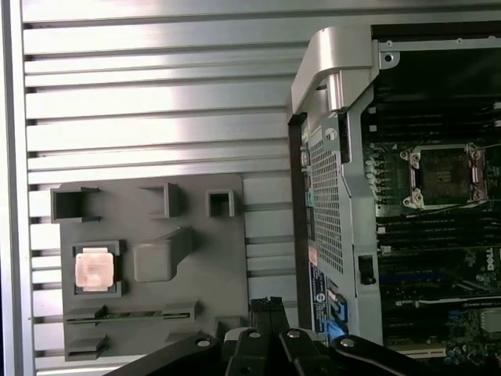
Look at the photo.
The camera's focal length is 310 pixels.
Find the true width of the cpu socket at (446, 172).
Maybe 3.4 inches.

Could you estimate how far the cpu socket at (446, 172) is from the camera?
14.2 inches from the camera.

